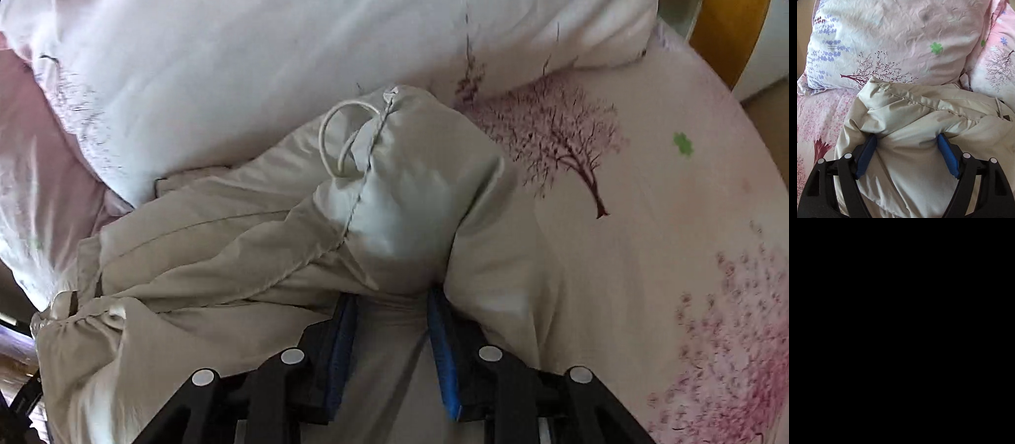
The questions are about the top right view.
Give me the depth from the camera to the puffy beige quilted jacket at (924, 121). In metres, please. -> 0.108 m
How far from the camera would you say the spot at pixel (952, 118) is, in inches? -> 4.3 in
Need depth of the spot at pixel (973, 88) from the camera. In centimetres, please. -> 25.7 cm
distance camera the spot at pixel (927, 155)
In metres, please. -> 0.104 m
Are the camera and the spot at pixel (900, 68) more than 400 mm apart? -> No
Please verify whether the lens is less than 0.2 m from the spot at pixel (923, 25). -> Yes
